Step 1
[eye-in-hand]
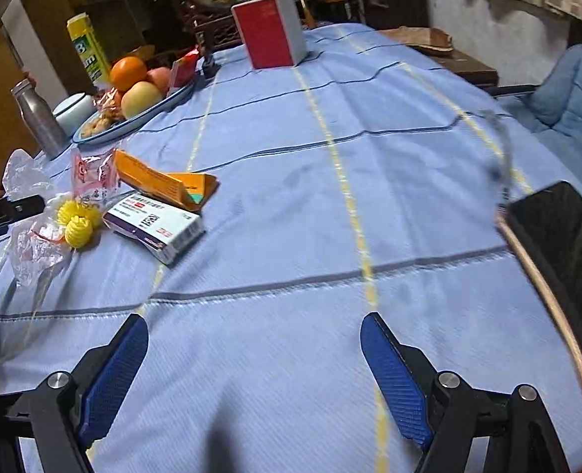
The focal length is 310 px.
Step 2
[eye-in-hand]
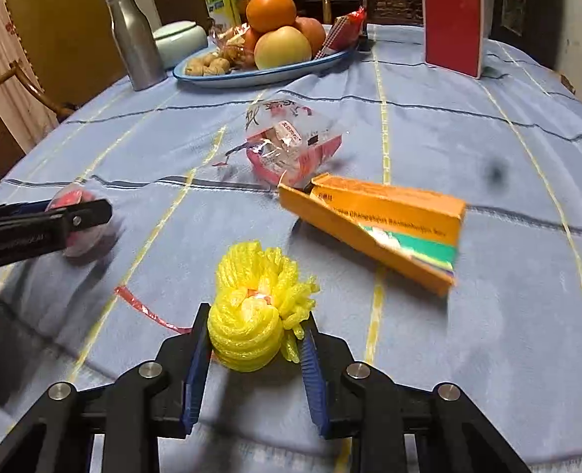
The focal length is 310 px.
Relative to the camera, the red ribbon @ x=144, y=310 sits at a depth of 16.6 cm.
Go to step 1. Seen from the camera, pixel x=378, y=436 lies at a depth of 11.8 cm.
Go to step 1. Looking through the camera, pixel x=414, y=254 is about 19.0 cm away.
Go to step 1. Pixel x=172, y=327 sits 18.8 cm from the camera.
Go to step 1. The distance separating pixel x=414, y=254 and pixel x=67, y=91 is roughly 281.7 cm.
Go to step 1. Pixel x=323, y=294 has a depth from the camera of 18.5 cm.
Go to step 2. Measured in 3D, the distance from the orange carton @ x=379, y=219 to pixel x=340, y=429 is 13.2 cm.
